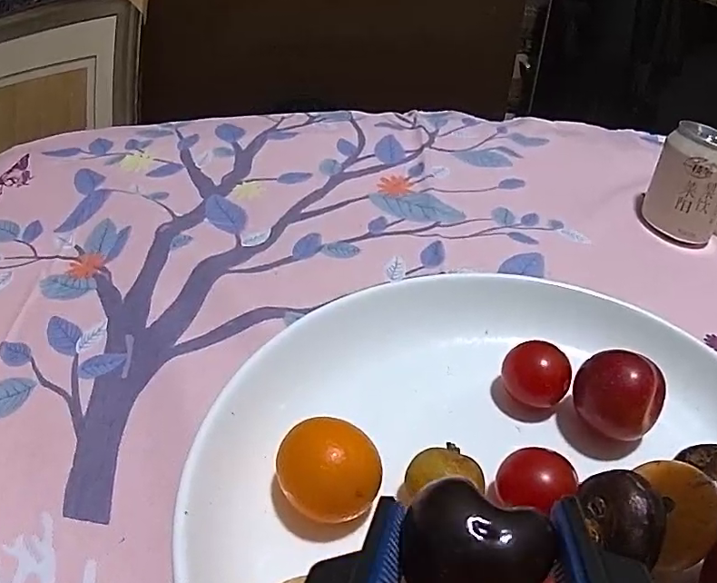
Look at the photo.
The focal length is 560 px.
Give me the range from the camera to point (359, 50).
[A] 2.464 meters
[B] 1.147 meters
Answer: [B]
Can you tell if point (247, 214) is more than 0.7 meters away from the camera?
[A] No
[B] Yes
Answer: [A]
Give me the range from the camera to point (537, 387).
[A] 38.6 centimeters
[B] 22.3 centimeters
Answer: [B]
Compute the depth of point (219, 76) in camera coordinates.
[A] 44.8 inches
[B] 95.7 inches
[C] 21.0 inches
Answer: [A]
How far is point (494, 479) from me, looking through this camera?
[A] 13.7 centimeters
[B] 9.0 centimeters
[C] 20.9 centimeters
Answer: [C]
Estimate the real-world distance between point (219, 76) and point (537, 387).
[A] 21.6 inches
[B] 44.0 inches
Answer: [B]
